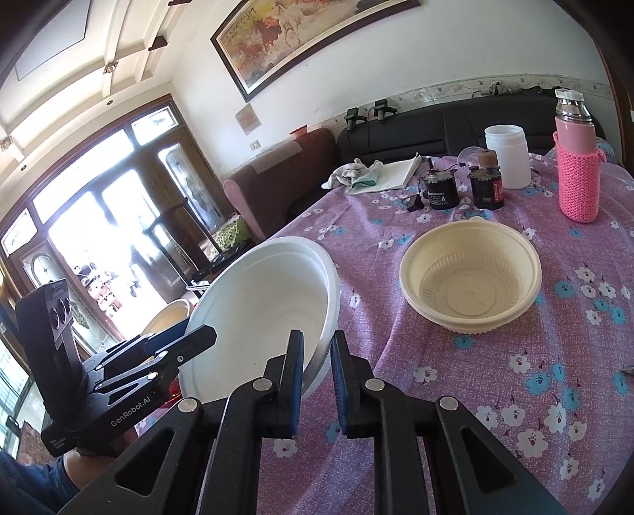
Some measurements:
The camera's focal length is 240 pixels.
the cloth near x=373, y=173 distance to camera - 0.61 meters
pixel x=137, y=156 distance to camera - 2.29 meters
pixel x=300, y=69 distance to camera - 1.48 meters
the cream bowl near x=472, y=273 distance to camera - 0.24 meters
